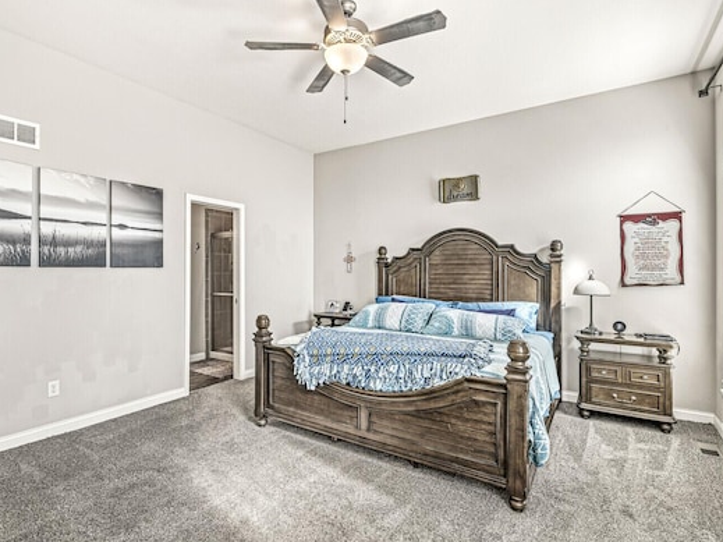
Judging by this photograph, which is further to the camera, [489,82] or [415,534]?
[489,82]

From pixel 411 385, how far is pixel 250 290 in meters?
2.77

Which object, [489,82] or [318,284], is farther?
[318,284]

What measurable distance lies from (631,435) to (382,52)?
352 centimetres

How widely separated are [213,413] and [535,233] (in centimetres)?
358

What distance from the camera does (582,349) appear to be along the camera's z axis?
3.85 meters

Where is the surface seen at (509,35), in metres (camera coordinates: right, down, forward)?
(1.03, -1.66, 3.11)

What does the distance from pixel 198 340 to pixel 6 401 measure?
3.12 m

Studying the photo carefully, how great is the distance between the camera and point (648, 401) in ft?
11.8

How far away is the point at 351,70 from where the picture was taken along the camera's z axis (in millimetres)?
2674

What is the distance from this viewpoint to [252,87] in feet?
12.6

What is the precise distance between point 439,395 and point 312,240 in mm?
3694

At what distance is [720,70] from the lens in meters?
3.58

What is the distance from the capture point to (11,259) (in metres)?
2.90

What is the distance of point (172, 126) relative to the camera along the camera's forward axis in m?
4.05

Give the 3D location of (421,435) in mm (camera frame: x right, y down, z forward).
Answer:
(369, 1035, 2729)

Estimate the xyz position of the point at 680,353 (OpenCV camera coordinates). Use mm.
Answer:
(2734, 709, 3902)

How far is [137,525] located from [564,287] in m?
3.98

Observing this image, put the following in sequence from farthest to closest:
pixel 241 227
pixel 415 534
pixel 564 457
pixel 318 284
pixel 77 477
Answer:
pixel 318 284 > pixel 241 227 > pixel 564 457 > pixel 77 477 > pixel 415 534

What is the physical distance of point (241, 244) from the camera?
192 inches

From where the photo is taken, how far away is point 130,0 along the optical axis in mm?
2599

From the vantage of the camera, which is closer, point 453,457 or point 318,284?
point 453,457

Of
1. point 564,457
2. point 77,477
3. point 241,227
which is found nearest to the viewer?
point 77,477
